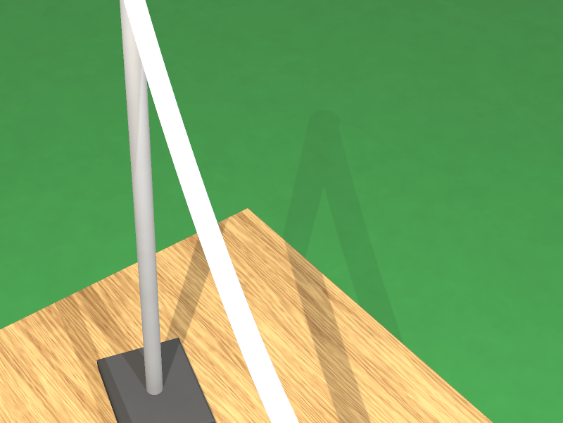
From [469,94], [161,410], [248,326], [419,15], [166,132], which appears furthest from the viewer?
[419,15]

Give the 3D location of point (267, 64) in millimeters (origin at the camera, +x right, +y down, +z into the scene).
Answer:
(-37, -400, 2760)

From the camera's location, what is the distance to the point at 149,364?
895 millimetres

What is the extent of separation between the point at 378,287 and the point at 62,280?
0.66 m

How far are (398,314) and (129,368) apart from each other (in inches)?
47.45

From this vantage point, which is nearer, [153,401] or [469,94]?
[153,401]

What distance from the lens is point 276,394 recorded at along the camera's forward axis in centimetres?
55.1

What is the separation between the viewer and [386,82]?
2719 mm

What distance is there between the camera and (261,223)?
1125 mm

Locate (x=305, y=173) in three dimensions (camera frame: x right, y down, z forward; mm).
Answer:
(58, -90, 2414)

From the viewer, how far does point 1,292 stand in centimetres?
208.2

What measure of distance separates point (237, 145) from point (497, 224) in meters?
0.66

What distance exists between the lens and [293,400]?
94.4cm

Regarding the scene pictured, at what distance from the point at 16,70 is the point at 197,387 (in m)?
1.94

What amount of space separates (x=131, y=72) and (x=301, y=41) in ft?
7.23

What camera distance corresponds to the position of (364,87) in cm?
269.9

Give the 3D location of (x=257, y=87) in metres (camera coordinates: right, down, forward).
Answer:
(-0.062, -0.328, 2.677)

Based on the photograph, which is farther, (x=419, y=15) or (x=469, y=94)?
(x=419, y=15)

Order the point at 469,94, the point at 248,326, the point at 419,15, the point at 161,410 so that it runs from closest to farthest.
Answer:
the point at 248,326
the point at 161,410
the point at 469,94
the point at 419,15

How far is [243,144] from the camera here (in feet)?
8.17

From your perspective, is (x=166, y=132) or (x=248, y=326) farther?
(x=166, y=132)

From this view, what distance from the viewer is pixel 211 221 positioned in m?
0.61

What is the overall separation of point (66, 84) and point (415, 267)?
1.07m
